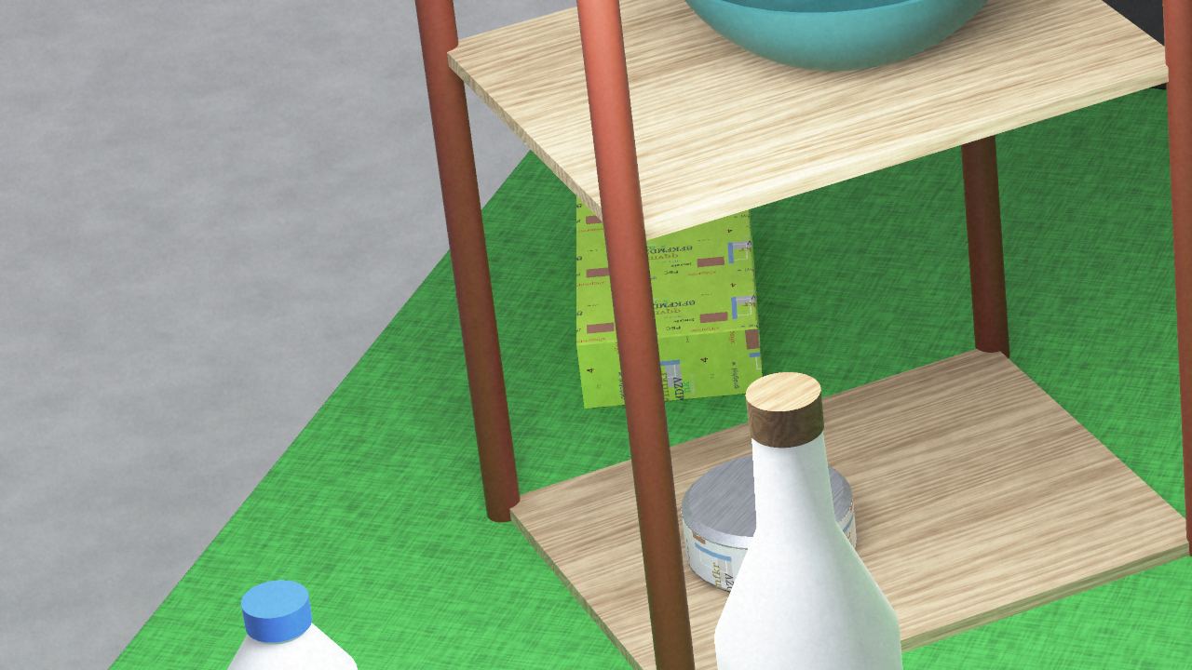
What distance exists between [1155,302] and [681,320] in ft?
0.857

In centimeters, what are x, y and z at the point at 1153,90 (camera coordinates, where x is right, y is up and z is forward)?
(32.9, 14.4, 256.3)

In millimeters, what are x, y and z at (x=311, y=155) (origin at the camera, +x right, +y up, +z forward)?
(-265, 167, 4042)

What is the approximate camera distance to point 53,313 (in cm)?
383.3

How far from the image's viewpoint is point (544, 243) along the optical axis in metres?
2.480

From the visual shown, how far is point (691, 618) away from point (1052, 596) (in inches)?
6.93

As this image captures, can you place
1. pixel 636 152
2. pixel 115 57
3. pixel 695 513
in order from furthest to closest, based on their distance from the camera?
pixel 115 57 > pixel 695 513 > pixel 636 152

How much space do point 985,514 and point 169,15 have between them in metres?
2.291

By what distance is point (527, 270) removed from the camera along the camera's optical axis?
2.455 m

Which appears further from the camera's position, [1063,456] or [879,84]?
[1063,456]

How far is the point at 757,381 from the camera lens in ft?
5.690

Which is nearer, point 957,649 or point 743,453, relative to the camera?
point 957,649

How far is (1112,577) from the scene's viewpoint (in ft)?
6.960

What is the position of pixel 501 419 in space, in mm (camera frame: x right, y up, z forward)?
(-48, -43, 2199)

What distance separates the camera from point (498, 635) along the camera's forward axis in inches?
84.20

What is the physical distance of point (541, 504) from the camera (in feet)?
7.297

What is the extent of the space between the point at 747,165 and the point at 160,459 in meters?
1.701

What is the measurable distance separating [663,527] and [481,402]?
0.754 ft

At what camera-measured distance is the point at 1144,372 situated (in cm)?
228.8

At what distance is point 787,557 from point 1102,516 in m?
0.449

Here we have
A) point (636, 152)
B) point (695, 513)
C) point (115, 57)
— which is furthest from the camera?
point (115, 57)

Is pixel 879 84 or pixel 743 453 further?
pixel 743 453

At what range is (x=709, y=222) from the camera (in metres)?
2.396
